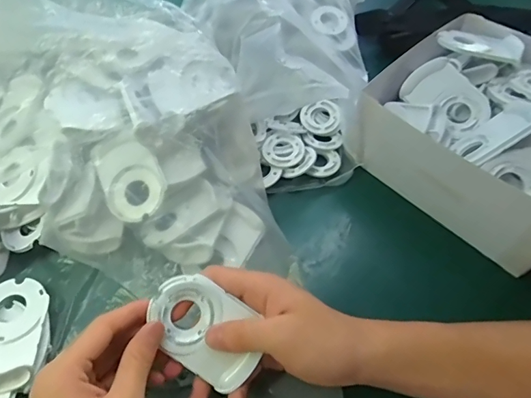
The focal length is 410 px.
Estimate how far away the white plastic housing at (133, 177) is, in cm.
38.1
